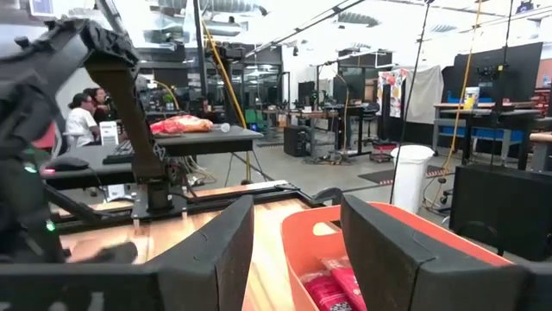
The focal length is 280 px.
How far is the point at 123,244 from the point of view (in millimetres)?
319

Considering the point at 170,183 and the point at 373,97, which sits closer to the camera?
the point at 170,183

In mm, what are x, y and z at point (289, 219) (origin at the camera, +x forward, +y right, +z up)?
(394, 22, -89)

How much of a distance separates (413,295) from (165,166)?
2.191 ft

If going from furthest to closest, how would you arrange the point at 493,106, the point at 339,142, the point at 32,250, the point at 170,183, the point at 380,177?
1. the point at 339,142
2. the point at 380,177
3. the point at 493,106
4. the point at 170,183
5. the point at 32,250

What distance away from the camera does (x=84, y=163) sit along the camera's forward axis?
91.7cm

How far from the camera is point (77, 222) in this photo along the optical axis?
62.2 cm

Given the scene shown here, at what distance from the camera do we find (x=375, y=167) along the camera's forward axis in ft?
13.64

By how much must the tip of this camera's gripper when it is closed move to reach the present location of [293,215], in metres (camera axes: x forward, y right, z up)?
(0.290, 0.017, -0.065)

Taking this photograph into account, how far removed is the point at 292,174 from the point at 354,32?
324.5 cm

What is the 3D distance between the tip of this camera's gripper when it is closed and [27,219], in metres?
0.29

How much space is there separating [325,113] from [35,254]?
14.650ft

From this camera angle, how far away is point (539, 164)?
203.8 cm

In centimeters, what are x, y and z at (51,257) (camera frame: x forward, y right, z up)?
(27.5, -22.2, -10.0)

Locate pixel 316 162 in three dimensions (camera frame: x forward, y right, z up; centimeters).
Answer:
(448.2, 68.8, -9.2)

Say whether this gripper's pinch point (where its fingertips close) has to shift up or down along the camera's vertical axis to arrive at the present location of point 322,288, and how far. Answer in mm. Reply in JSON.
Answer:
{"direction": "down", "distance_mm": 152}

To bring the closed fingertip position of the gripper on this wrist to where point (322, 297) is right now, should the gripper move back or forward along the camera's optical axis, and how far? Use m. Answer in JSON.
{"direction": "forward", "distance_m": 0.234}

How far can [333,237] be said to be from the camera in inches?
16.70

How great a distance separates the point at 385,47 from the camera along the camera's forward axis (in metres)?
5.36

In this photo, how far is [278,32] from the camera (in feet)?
17.00

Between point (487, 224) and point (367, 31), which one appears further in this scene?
point (367, 31)

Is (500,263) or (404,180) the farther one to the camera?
(404,180)

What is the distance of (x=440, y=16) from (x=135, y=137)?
5.67m

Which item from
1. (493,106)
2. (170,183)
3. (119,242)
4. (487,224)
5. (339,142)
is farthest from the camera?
(339,142)

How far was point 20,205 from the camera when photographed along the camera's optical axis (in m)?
0.26

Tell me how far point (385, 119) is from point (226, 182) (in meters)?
2.87

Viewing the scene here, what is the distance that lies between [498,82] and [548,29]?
3380 millimetres
